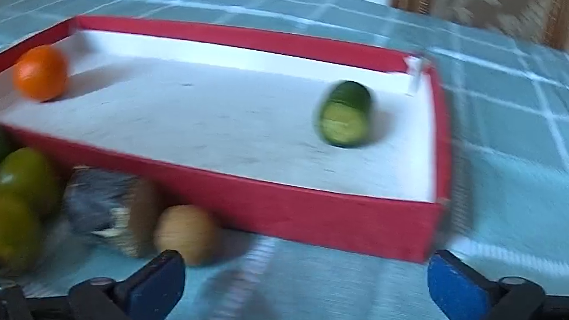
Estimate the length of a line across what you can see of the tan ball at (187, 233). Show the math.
Physical size ≈ 2.6 cm
Edge pixels: (158, 219), (215, 248)
Size in pixels = sqrt((215 - 158)^2 + (248 - 219)^2) = 64 px
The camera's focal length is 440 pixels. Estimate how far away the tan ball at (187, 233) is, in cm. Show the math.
Depth = focal length * physical size / size in pixels = 440 * 2.6 / 64 = 17.9 cm
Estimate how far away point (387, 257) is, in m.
0.192
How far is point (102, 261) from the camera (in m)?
0.170
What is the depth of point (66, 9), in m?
0.490
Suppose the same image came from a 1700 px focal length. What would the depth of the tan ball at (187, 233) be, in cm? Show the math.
Depth = focal length * physical size / size in pixels = 1700 * 2.6 / 64 = 69.1 cm
